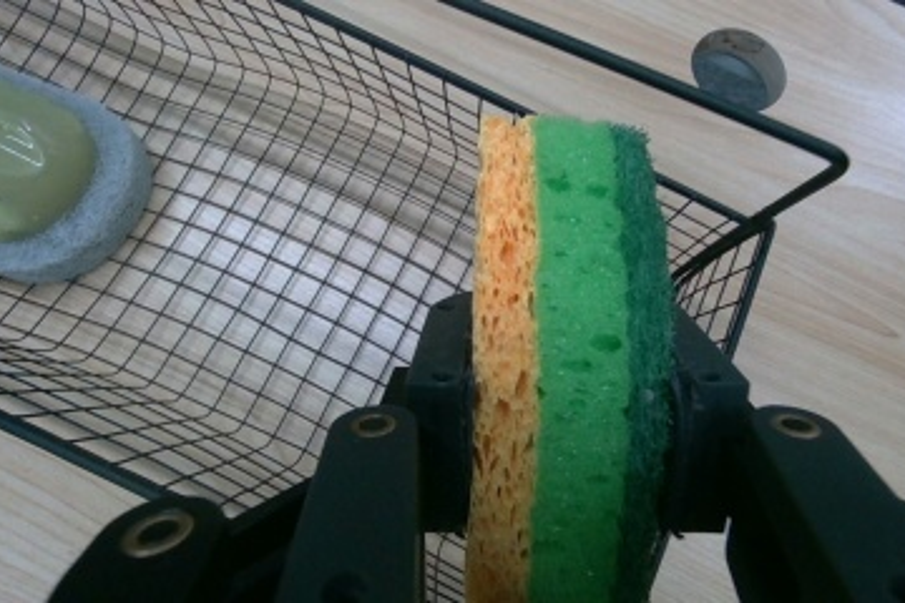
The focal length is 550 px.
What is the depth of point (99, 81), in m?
0.244
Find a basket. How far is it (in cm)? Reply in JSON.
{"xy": [174, 368], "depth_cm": 21.6}
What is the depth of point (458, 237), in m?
0.240
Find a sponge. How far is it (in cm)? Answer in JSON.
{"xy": [41, 244], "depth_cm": 20.3}
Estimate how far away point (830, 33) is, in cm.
28.7
